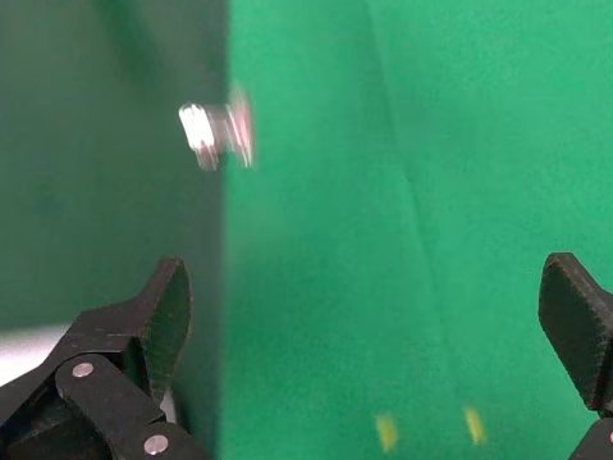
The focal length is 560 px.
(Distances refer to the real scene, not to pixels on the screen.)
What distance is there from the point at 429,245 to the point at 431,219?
0.92 inches

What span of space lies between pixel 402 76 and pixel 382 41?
51mm

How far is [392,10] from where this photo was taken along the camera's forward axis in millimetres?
569

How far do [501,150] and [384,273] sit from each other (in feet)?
0.498

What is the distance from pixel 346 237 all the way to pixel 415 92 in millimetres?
163

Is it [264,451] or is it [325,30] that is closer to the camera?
[264,451]

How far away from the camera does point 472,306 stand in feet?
1.336

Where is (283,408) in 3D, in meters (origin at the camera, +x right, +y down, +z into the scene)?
(-0.016, 0.125, 0.390)

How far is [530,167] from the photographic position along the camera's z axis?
1.503 feet

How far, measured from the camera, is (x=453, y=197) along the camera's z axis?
456mm

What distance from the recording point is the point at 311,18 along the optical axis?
22.83 inches

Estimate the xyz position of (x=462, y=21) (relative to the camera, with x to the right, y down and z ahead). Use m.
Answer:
(0.155, -0.206, 0.547)

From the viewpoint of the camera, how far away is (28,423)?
0.313 feet

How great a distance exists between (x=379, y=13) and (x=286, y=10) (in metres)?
0.099

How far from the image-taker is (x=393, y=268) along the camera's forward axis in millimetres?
432

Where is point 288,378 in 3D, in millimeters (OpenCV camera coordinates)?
(-12, 106, 399)

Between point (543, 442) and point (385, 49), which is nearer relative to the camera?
point (543, 442)

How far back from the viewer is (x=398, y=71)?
1.738 feet

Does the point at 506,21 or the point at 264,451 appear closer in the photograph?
the point at 264,451

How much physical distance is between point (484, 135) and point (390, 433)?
26.4 centimetres

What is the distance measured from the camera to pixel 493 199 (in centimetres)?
44.9
